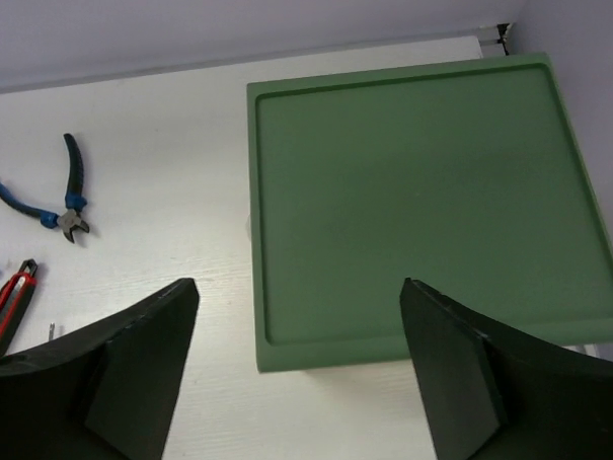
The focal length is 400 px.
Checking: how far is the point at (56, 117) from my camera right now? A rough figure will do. Around 0.53m.
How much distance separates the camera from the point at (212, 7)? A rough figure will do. Around 0.49m.
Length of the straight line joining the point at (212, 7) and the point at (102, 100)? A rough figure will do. Around 0.20m.
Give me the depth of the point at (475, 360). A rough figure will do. Around 0.08m.
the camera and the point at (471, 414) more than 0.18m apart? No.
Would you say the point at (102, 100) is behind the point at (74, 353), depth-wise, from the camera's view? Yes.
